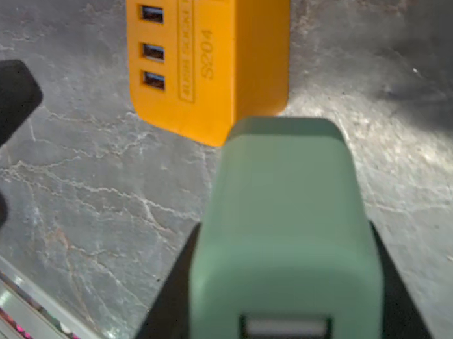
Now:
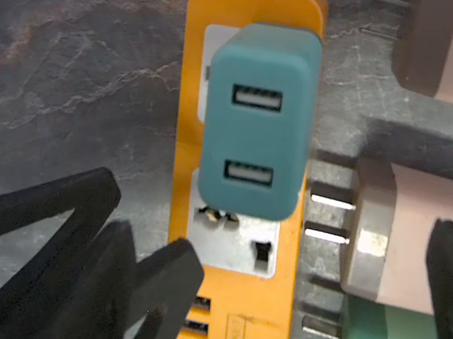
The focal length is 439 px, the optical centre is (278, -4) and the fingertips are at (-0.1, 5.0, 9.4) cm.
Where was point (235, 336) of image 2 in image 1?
[186, 18]
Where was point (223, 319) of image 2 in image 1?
out of view
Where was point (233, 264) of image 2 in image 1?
out of view
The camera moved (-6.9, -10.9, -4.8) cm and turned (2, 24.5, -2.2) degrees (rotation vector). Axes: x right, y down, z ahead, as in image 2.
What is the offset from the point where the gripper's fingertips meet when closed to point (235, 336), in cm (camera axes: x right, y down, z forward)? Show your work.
Match in image 1: (186, 18)
Lens distortion: small
Corrected for the turn = (186, 18) rotated by (-2, -24.5, 2.2) degrees = (-47, 32)
Parallax in y = 32 - 336 = -304 px
Pixels from centre = 32 - (-4) = 36 px
Depth = (focal length * move down - pixels from centre * move ahead) / parallax = (439 * (-10.9) - 36 * (-4.8)) / (-304) = (-4785.1 - (-172.8)) / (-304) = -4612.3 / (-304) = 15.2 cm
Right of the camera ≈ -1.5 cm
Down from the camera ≈ 11.1 cm
From the fingertips = (right, down, depth) - fingertips = (-1.5, 11.1, 15.2) - (-0.1, 5.0, 9.4) = (-1.4, 6.1, 5.8) cm
Would the fingertips close on that exact spot? no
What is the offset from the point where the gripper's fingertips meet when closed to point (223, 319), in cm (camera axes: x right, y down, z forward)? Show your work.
Match in image 1: out of view, so can't triangulate
Depth by eye ≈ 16.2 cm
Right of the camera ≈ -2.0 cm
Down from the camera ≈ 11.2 cm
From the fingertips = (right, down, depth) - fingertips = (-2.0, 11.2, 16.2) - (-0.1, 5.0, 9.4) = (-1.9, 6.2, 6.8) cm
Would the fingertips close on that exact spot? no
